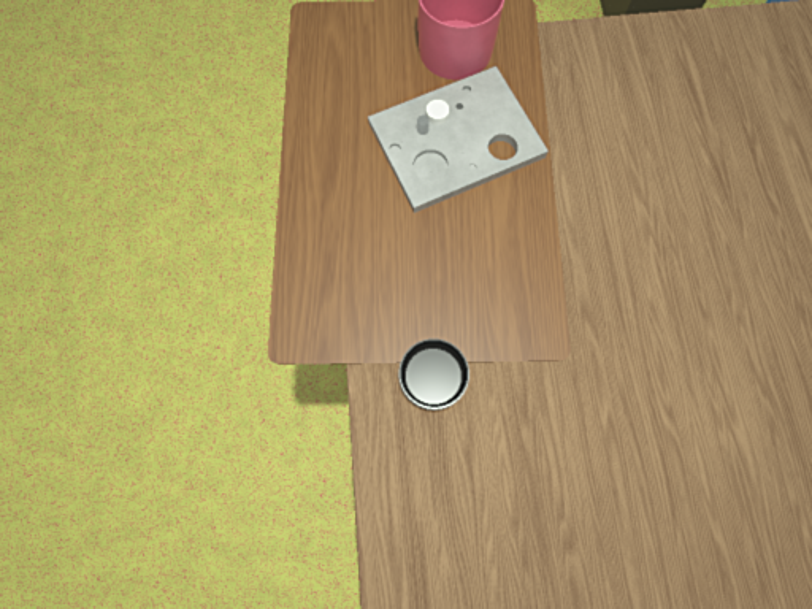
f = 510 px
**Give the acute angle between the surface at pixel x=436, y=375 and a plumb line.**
approx. 90 degrees

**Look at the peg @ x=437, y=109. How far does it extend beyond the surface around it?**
approx. 14 mm

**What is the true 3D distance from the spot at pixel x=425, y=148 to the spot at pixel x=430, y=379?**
approx. 332 mm

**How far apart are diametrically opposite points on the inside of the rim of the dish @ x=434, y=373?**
approx. 84 mm

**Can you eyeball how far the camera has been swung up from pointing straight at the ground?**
approx. 16 degrees

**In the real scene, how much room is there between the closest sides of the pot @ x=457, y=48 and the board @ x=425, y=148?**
approx. 9 mm

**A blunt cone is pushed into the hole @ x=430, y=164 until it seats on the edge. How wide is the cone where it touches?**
approx. 50 mm

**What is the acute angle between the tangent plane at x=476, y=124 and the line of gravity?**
approx. 90 degrees

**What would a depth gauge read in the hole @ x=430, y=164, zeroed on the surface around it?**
approx. 9 mm

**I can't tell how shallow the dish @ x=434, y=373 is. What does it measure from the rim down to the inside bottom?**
approx. 24 mm

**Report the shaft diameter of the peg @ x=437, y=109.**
approx. 33 mm

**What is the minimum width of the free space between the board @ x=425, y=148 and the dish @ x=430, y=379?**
approx. 190 mm

